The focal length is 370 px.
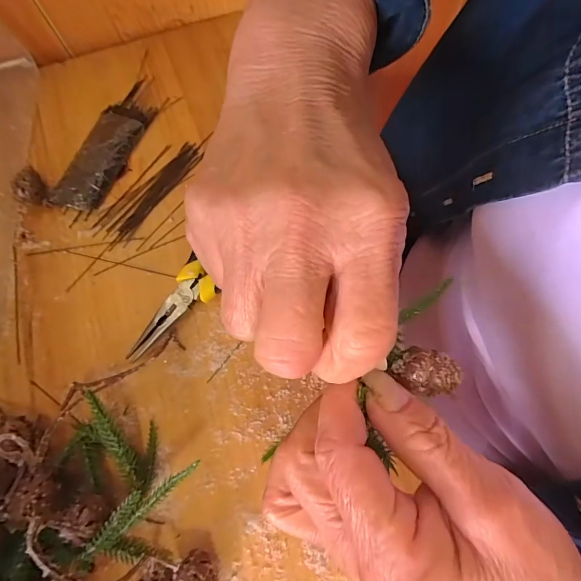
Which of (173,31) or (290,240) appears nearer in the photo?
(290,240)

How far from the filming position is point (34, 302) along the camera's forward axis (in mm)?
296

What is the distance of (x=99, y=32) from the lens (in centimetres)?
37.0

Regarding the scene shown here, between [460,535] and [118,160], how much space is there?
0.352 m

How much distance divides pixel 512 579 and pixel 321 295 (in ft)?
0.347

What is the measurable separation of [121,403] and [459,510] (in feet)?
0.767

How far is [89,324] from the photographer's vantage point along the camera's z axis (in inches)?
11.43

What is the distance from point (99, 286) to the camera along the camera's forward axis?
0.299m

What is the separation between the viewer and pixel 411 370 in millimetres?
152

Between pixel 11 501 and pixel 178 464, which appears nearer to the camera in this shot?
pixel 11 501

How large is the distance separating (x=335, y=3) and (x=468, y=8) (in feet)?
0.420

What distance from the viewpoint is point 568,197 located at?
176 millimetres

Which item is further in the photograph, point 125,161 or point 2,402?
point 125,161

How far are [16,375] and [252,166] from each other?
0.274m

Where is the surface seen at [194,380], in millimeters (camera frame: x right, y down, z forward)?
(-71, 67, 273)

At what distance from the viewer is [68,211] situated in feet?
1.052

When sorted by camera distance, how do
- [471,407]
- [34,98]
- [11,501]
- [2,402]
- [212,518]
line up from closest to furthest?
[11,501], [212,518], [2,402], [471,407], [34,98]

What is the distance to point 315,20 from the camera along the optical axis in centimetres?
13.9

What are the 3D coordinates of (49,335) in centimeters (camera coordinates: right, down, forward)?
(-18.8, 3.5, 28.9)

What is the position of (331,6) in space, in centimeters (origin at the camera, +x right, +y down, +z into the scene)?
(1.6, -10.8, 14.0)

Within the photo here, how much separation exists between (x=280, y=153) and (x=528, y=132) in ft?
0.473

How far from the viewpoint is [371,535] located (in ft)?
0.387

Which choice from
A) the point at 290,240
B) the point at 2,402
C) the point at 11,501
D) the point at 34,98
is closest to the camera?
the point at 290,240
